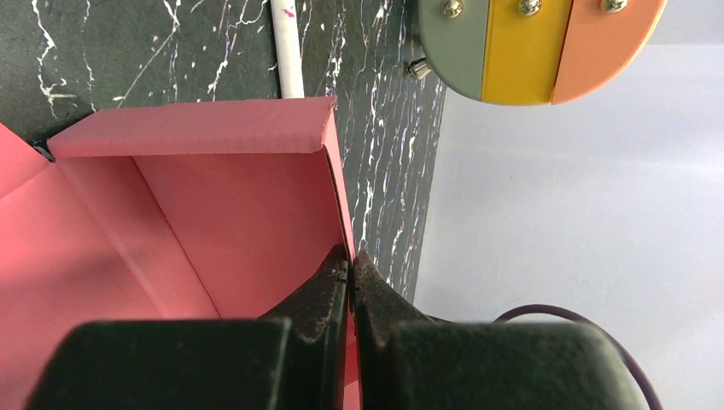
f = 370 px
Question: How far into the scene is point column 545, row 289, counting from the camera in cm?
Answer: The camera is 71.9 centimetres from point column 545, row 289.

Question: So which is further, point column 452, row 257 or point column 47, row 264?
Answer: That's point column 452, row 257.

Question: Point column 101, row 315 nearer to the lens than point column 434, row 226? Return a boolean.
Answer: true

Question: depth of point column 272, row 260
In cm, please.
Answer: Looks like 15.3 centimetres.

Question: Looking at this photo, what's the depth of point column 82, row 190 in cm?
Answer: Somewhere near 11.6 centimetres.

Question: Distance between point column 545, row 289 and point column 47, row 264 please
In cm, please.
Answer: 78.0 centimetres or so.

